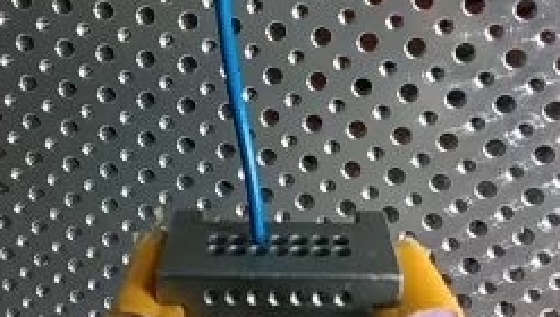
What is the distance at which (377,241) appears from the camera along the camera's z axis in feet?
0.391

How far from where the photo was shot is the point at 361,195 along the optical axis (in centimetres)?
32.0

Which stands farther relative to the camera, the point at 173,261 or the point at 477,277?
the point at 477,277

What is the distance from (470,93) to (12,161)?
22.8 centimetres

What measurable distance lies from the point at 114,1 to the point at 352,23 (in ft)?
0.352

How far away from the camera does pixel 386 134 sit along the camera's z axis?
30.6cm

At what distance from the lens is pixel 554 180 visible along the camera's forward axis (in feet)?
0.985

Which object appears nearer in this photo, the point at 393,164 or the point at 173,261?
the point at 173,261

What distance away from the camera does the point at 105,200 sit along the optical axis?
0.349m

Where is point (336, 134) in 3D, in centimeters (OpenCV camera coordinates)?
(2.6, -1.1, 31.1)

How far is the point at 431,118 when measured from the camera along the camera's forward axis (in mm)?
304

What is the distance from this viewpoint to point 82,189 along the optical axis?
1.143 feet

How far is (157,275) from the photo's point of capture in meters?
0.113

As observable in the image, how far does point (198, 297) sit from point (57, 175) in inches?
10.22

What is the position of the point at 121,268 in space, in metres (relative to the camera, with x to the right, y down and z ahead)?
(-0.085, 0.059, 0.362)

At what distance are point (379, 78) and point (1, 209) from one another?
0.697 ft

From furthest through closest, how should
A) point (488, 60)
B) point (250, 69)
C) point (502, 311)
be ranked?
point (502, 311) > point (250, 69) > point (488, 60)
